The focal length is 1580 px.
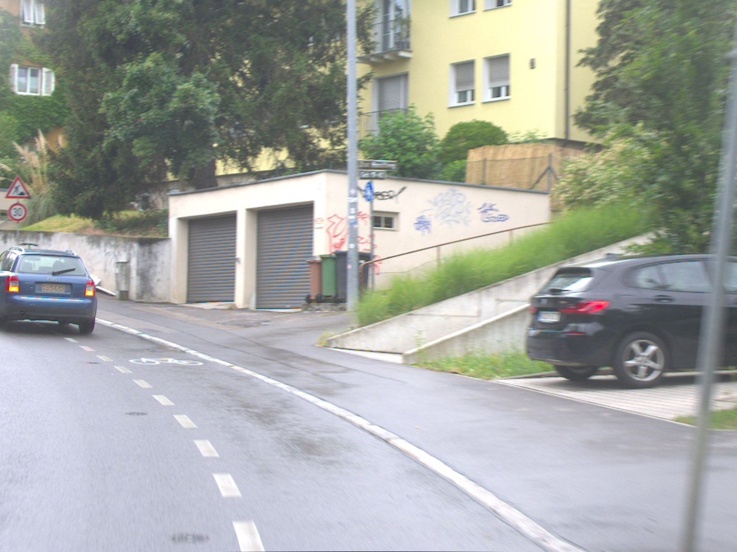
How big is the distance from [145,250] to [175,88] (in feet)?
14.2

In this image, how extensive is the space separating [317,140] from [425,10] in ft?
24.8

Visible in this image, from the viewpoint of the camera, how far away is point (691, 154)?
21.5 m

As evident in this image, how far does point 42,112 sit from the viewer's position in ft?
240

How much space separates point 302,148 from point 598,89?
904 centimetres

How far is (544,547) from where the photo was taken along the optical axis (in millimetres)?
8396

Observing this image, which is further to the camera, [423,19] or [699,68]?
[423,19]

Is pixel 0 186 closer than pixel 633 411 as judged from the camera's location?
No

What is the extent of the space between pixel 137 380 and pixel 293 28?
29415 mm

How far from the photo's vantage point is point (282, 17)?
1826 inches

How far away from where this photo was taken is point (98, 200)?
44.7 m

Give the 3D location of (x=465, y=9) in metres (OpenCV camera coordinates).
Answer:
(3.04, -8.27, 49.37)

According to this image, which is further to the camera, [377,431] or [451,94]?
[451,94]

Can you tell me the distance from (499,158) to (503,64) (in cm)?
909

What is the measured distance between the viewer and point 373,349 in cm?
2570

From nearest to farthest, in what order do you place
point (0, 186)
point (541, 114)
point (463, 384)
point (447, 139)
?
point (463, 384), point (447, 139), point (541, 114), point (0, 186)

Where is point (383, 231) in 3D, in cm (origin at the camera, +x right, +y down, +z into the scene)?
(34, -95, 3421)

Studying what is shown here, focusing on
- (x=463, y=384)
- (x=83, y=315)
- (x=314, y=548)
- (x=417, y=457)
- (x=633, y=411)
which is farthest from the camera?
(x=83, y=315)

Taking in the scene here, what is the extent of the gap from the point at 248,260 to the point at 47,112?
1549 inches

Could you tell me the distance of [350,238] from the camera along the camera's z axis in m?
33.6

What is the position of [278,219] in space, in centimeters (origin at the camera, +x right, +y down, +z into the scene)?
(-206, -130, 3613)

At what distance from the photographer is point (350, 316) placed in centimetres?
3029

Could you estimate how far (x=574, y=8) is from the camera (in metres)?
45.9
